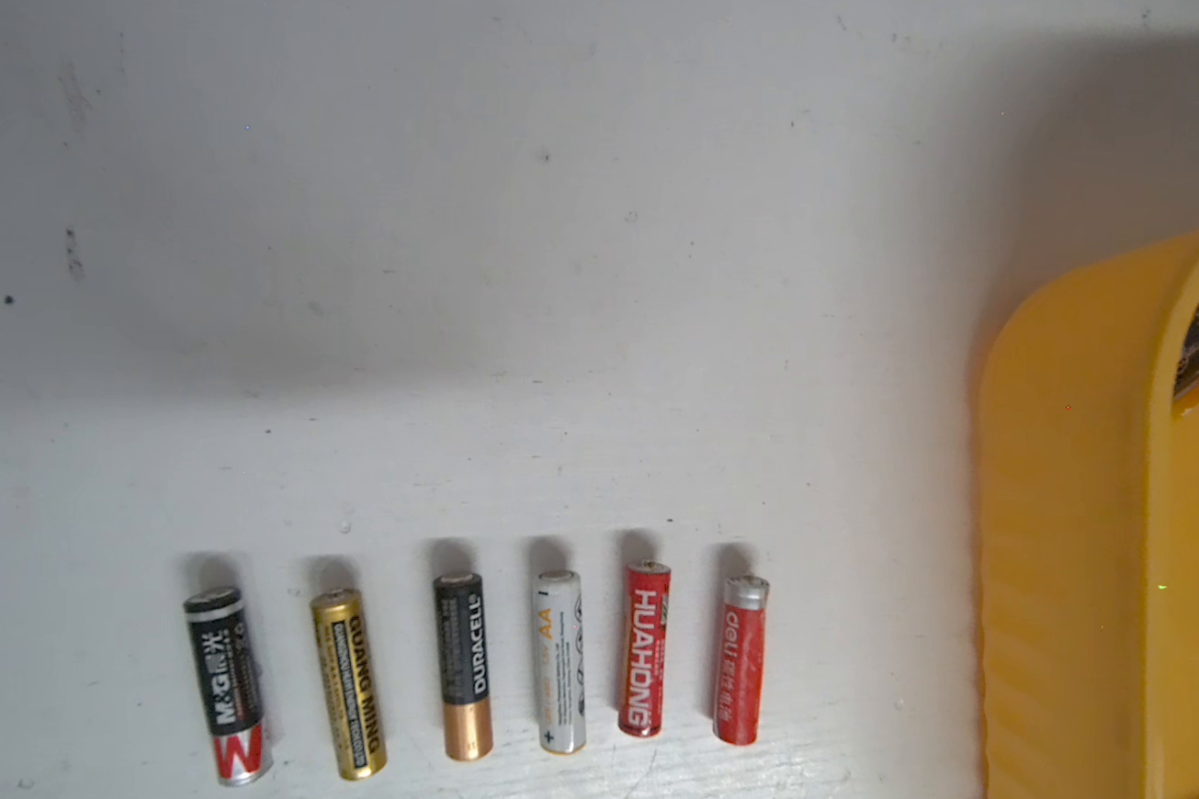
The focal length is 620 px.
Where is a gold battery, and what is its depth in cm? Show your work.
Position in the image: (337, 611)
Opposite edges: (334, 591), (363, 778)
Size in pixels = sqrt((363 - 334)^2 + (778 - 591)^2) = 189 px
Physical size: about 4.9 cm
Distance = focal length * physical size / size in pixels = 620 * 4.9 / 189 = 16.1 cm
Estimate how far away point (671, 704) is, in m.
0.196
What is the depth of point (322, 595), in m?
0.168
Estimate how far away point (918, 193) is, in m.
0.192
